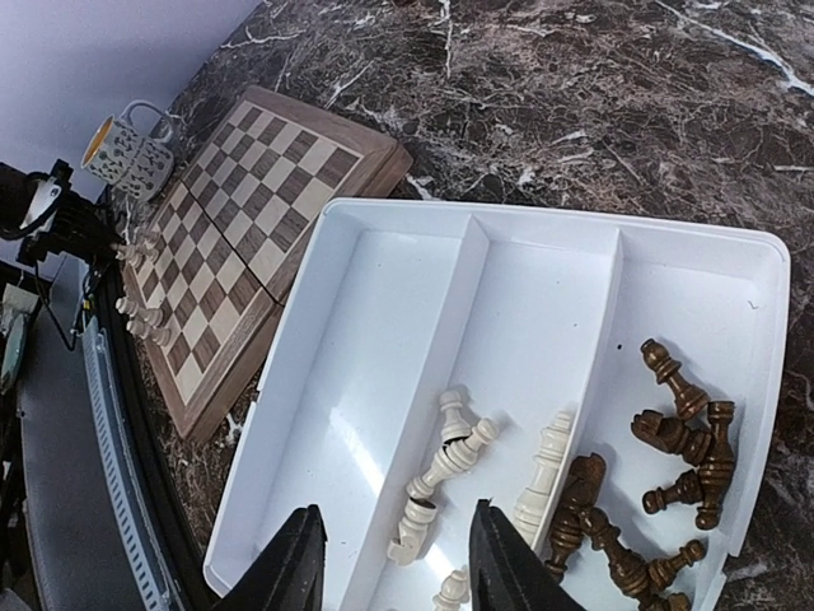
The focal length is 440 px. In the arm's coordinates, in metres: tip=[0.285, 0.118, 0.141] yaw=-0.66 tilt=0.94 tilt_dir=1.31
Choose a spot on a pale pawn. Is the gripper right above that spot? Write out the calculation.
Pale pawn: at (532, 502)
Spot straight below the gripper: (515, 497)
Offset right in the image ≈ 0.008 m
Offset up in the image ≈ -0.002 m
Image right, in the arm's axes = (cos(yaw), sin(yaw)) = (cos(-0.66), sin(-0.66)) = (0.790, -0.613)
Image up, in the arm's axes = (-sin(yaw), cos(yaw)) = (0.613, 0.790)
Move = offset right × image right + offset up × image up = 0.008 × (0.790, -0.613) + (-0.002) × (0.613, 0.790) = (0.005, -0.006) m
Goal = tip + move = (0.285, 0.118) + (0.005, -0.006) = (0.290, 0.112) m
Distance to move = √(0.005² + (-0.006)²) = 0.008 m
Lined up (within 0.02 m)? 0.008 < 0.02, so yes
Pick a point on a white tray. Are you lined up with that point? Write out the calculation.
White tray: at (529, 306)
Spot straight below the gripper: (515, 497)
Offset right in the image ≈ 0.013 m
Offset up in the image ≈ 0.100 m
Image right, in the arm's axes = (cos(yaw), sin(yaw)) = (cos(-0.66), sin(-0.66)) = (0.790, -0.613)
Image up, in the arm's axes = (-sin(yaw), cos(yaw)) = (0.613, 0.790)
Move = offset right × image right + offset up × image up = 0.013 × (0.790, -0.613) + 0.100 × (0.613, 0.790) = (0.072, 0.071) m
Goal = tip + move = (0.285, 0.118) + (0.072, 0.071) = (0.357, 0.189) m
Distance to move = √(0.072² + 0.071²) = 0.101 m
Lined up (within 0.02 m)? 0.101 ≥ 0.02, so no
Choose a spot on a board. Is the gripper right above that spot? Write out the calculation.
Board: at (238, 215)
Spot straight below the gripper: (515, 497)
Offset right in the image ≈ -0.217 m
Offset up in the image ≈ 0.226 m
Image right, in the arm's axes = (cos(yaw), sin(yaw)) = (cos(-0.66), sin(-0.66)) = (0.790, -0.613)
Image up, in the arm's axes = (-sin(yaw), cos(yaw)) = (0.613, 0.790)
Move = offset right × image right + offset up × image up = -0.217 × (0.790, -0.613) + 0.226 × (0.613, 0.790) = (-0.033, 0.312) m
Goal = tip + move = (0.285, 0.118) + (-0.033, 0.312) = (0.252, 0.430) m
Distance to move = √((-0.033)² + 0.312²) = 0.314 m
Lined up (within 0.02 m)? 0.314 ≥ 0.02, so no
